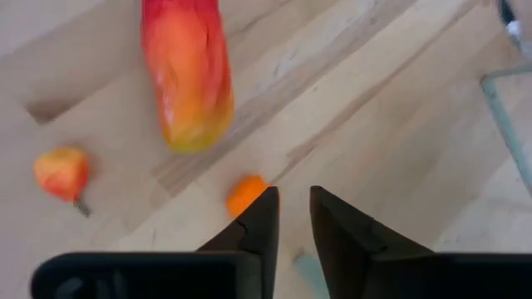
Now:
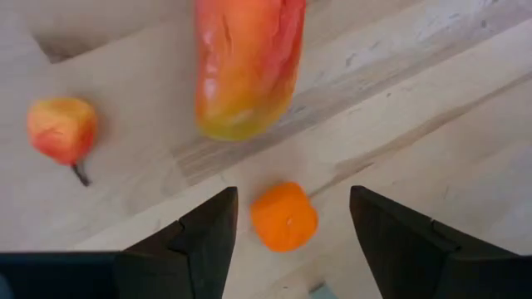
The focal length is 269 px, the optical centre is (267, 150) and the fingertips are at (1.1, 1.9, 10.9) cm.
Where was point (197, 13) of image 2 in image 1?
[148, 64]
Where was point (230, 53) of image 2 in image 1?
[178, 87]
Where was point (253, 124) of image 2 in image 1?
[208, 135]
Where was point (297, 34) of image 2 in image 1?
[224, 62]
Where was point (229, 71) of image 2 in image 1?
[180, 100]
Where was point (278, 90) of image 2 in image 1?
[220, 105]
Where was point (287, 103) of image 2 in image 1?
[231, 113]
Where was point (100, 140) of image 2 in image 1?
[92, 176]
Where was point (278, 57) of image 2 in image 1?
[214, 81]
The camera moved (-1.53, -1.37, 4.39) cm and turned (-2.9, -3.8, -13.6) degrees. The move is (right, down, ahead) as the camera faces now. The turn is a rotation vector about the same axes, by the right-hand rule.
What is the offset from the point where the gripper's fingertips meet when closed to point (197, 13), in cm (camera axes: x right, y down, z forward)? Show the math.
Match in image 1: (148, 64)
Lens distortion: small
Corrected for the turn = (148, 64) rotated by (2.9, 3.8, 13.6) degrees = (191, 28)
Parallax in y = 28 − 13 = 15 px
Pixels from centre = 28 − 150 = -122 px
Depth = (focal length × move down − pixels from centre × move ahead) ÷ parallax = (269 × (-1.37) − (-122) × 4.39) ÷ 15 = (-368.53 − (-535.58)) ÷ 15 = 167.05 ÷ 15 = 11.1 cm
Right of the camera = (x − centre x) × depth ÷ focal length = (197 − 267) × 11.1 ÷ 269 = -2.9 cm
Down from the camera = (y − centre y) × depth ÷ focal length = (13 − 150) × 11.1 ÷ 269 = -5.7 cm
Offset = (right, down, depth) − fingertips = (-2.9, -5.7, 11.1) − (1.1, 1.9, 10.9) = (-4.0, -7.6, 0.2) cm
Would the fingertips close on that exact spot? no
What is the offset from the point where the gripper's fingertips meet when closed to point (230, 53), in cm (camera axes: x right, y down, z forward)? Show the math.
Match in image 1: (178, 87)
Lens distortion: small
Corrected for the turn = (178, 87) rotated by (2.9, 3.8, 13.6) degrees = (215, 57)
Parallax in x = 215 − 230 = -15 px
Pixels from centre = 215 − 267 = -52 px
Depth = (focal length × move right − pixels from centre × move ahead) ÷ parallax = (269 × (-1.53) − (-52) × 4.39) ÷ (-15) = (-411.57 − (-228.28)) ÷ (-15) = -183.29 ÷ (-15) = 12.2 cm
Right of the camera = (x − centre x) × depth ÷ focal length = (230 − 267) × 12.2 ÷ 269 = -1.7 cm
Down from the camera = (y − centre y) × depth ÷ focal length = (53 − 150) × 12.2 ÷ 269 = -4.4 cm
Offset = (right, down, depth) − fingertips = (-1.7, -4.4, 12.2) − (1.1, 1.9, 10.9) = (-2.8, -6.3, 1.3) cm
Would the fingertips close on that exact spot? no
